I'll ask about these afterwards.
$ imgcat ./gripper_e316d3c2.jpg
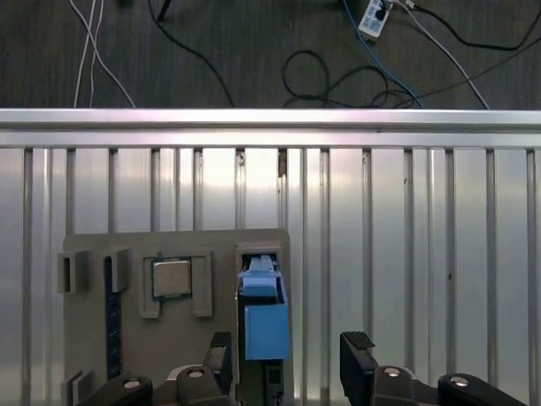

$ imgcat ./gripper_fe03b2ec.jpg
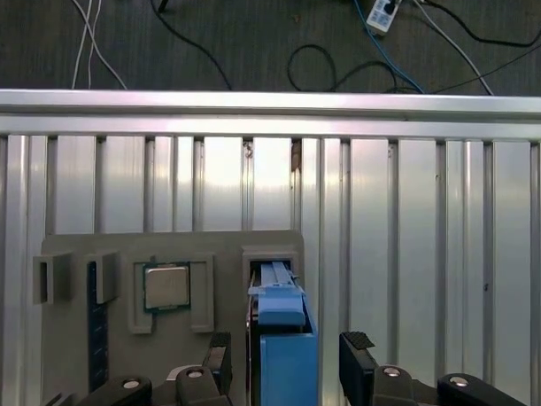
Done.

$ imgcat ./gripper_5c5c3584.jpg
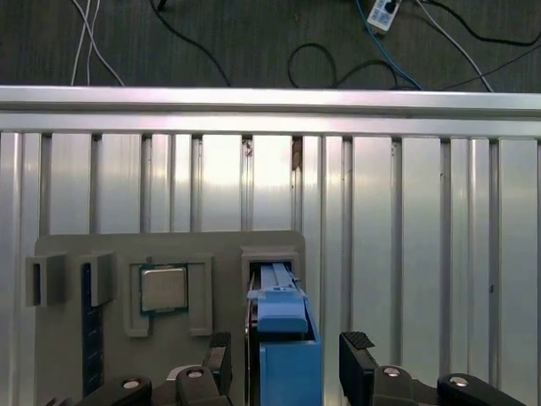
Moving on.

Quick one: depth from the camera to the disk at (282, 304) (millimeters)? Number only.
121
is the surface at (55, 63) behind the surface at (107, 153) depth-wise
Yes.
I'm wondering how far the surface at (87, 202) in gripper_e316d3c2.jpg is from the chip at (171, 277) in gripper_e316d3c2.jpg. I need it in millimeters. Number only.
110
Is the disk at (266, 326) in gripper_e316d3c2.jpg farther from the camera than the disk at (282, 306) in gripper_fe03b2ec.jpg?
Yes.
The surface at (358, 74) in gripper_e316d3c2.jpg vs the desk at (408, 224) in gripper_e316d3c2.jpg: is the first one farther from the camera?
Yes.
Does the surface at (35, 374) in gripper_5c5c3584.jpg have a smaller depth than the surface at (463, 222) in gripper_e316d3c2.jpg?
Yes.
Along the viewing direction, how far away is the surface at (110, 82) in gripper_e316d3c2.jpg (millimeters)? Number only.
1177
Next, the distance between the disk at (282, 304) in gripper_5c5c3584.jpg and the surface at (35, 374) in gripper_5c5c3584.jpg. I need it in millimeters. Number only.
252
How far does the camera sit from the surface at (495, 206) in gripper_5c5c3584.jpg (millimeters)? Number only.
287
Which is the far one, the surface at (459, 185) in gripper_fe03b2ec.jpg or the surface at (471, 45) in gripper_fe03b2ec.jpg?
surface at (471, 45) in gripper_fe03b2ec.jpg
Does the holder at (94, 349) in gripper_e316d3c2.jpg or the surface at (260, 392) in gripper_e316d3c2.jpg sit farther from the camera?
holder at (94, 349) in gripper_e316d3c2.jpg
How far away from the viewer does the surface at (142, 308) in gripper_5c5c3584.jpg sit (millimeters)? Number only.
252
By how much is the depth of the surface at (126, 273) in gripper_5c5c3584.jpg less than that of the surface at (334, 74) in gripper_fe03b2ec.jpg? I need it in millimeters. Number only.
898
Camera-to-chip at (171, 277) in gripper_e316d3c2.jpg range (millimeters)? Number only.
307
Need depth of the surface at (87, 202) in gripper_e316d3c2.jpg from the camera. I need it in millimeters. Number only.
326
